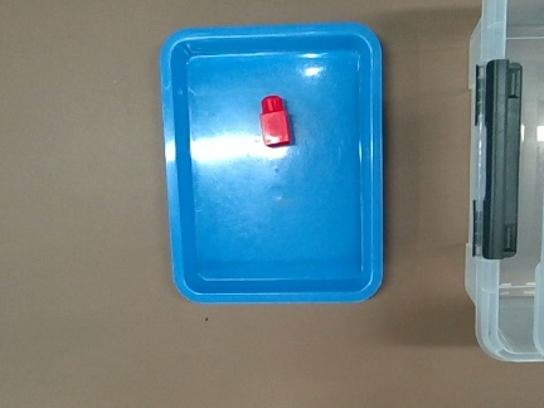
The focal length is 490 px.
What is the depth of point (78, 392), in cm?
67.4
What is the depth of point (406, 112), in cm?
60.3
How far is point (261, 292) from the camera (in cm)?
62.4
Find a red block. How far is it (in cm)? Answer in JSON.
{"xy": [276, 120], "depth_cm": 57.8}
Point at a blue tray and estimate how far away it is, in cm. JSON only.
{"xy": [184, 178], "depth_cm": 60.9}
